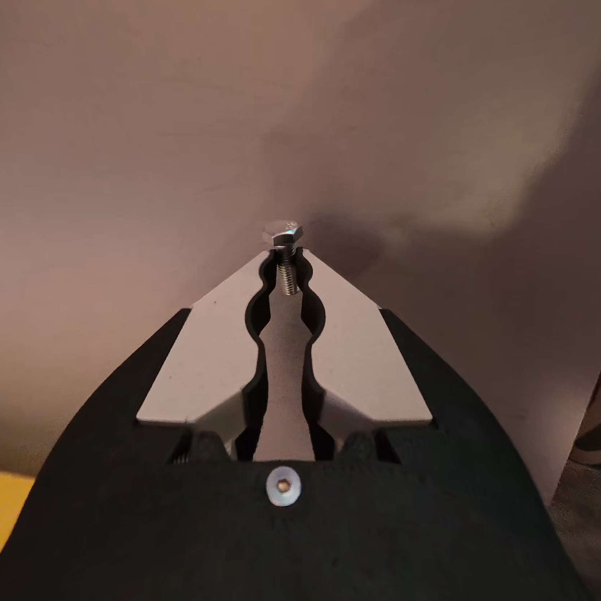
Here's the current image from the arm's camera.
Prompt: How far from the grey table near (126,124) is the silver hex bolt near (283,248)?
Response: roughly 12.8 cm

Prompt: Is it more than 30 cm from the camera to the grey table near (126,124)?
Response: no

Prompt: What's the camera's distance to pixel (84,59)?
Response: roughly 15.3 cm

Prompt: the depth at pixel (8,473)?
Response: roughly 20.8 cm

